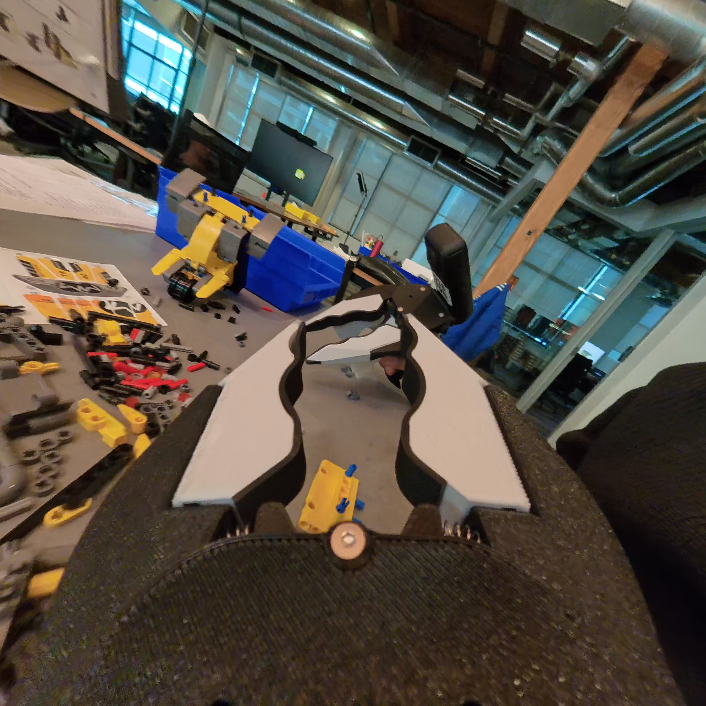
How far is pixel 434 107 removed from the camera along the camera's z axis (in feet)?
13.199

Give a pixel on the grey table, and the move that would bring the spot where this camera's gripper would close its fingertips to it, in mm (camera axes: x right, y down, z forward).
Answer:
(343,431), offset (-9, 90, 131)

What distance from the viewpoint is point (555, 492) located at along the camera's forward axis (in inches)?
2.52

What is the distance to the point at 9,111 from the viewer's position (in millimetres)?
2868

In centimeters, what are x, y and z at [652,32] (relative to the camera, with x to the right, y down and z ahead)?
(173.1, -185.2, 170.9)

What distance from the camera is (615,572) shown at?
52 millimetres

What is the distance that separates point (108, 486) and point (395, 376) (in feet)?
0.964

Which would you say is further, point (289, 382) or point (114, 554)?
point (289, 382)

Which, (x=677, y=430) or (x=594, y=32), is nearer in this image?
(x=677, y=430)

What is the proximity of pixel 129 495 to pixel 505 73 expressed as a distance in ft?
16.004

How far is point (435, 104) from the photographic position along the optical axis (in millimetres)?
3937

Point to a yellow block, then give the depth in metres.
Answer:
(324, 496), 0.197 metres

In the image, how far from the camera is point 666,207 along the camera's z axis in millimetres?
3067

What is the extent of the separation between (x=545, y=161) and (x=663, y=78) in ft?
3.946

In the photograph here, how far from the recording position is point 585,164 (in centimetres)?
224.3

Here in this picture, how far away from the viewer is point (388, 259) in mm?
2549

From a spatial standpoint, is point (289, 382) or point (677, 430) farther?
point (677, 430)

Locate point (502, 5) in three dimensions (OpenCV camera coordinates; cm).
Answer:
(128.9, -300.6, 256.1)
